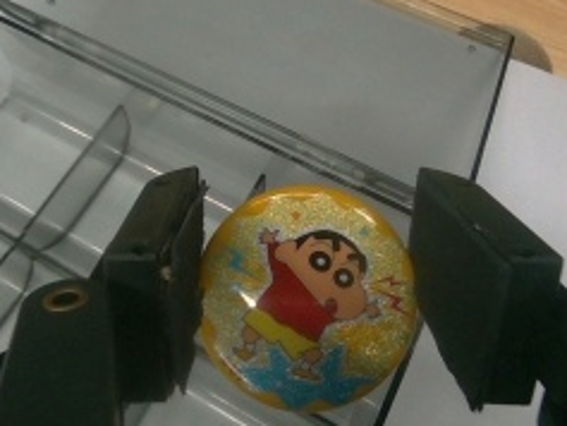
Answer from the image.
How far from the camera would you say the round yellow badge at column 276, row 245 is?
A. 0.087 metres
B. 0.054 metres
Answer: A
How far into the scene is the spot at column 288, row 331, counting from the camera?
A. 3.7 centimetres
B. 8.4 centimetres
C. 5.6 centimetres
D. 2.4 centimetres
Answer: B
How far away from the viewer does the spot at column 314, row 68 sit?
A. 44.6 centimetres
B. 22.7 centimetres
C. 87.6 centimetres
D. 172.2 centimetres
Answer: B
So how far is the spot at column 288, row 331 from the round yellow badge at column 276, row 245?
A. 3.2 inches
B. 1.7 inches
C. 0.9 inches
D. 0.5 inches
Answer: D
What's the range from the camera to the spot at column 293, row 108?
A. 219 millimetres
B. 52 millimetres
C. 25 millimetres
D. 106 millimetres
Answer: A
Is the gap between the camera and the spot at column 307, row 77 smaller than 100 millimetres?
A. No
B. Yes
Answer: A
